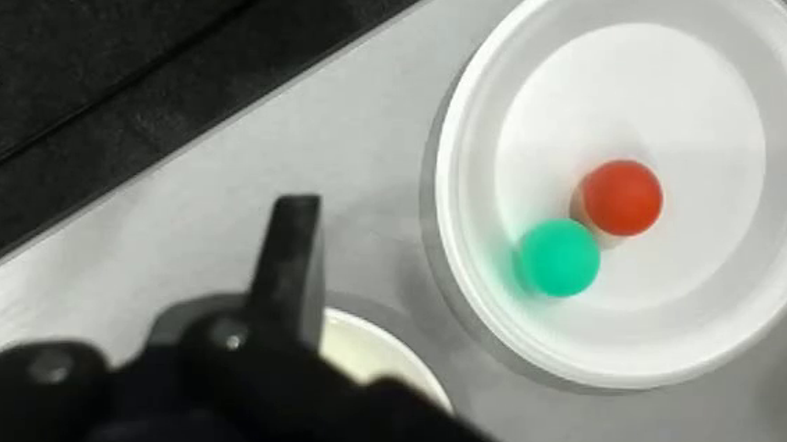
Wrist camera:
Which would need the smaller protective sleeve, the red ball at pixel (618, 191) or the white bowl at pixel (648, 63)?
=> The red ball
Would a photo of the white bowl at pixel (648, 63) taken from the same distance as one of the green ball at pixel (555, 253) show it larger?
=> Yes
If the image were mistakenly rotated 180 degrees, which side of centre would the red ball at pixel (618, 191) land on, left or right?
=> Left
